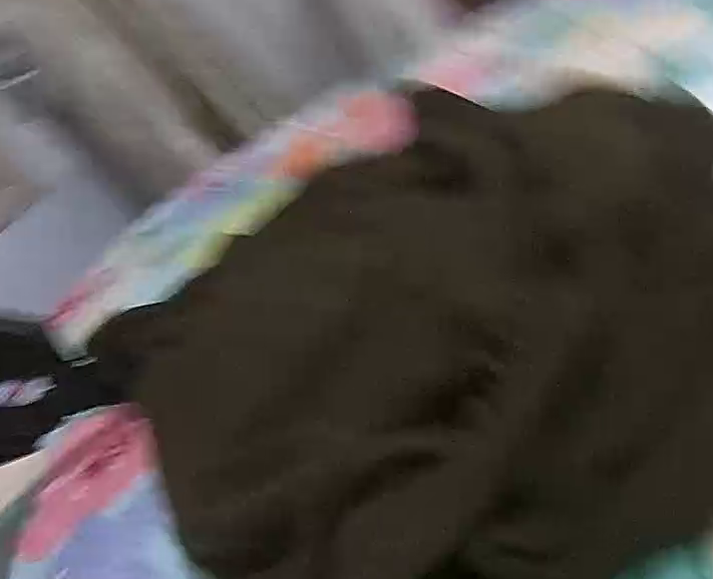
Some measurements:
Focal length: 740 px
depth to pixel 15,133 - 1488 mm
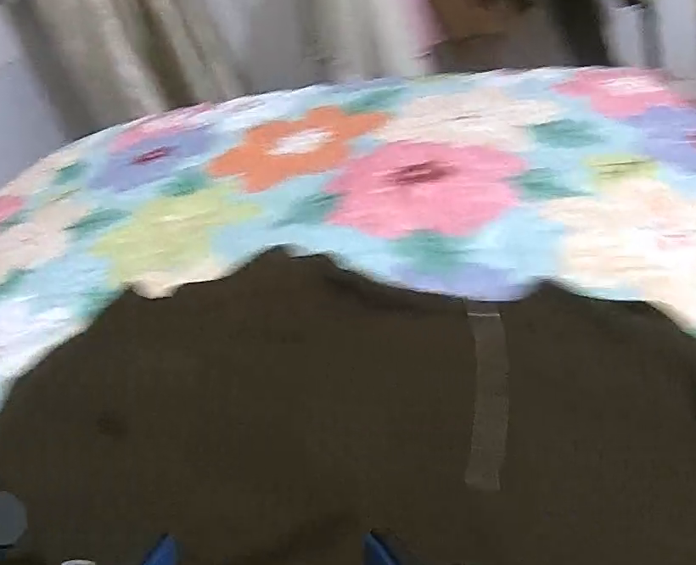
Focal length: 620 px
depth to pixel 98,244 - 536 mm
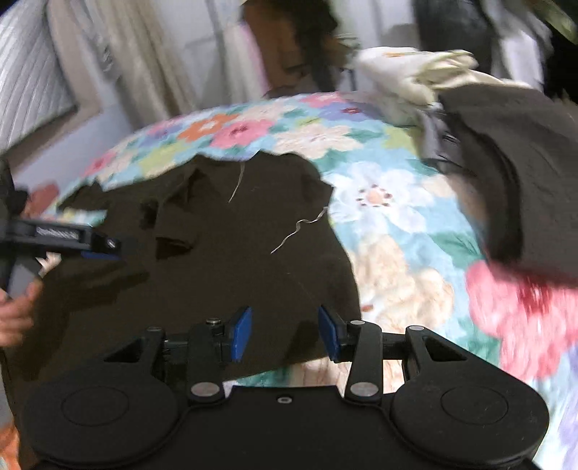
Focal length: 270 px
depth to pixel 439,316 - 191 mm
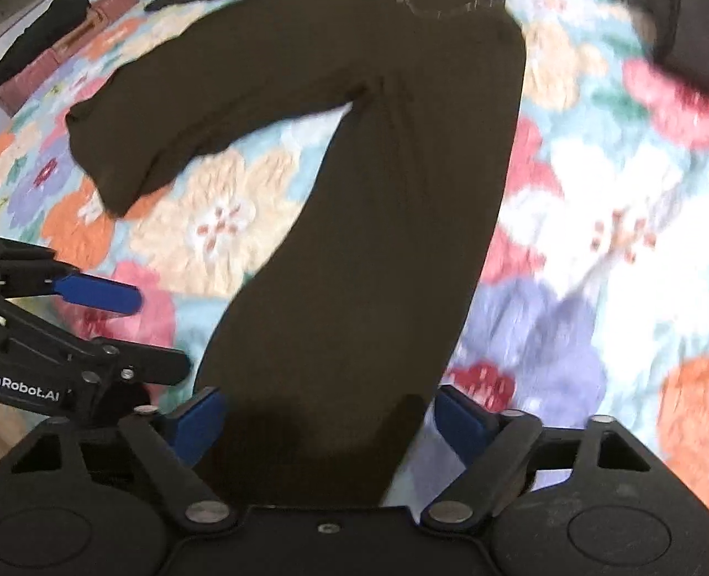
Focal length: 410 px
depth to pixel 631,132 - 262 mm
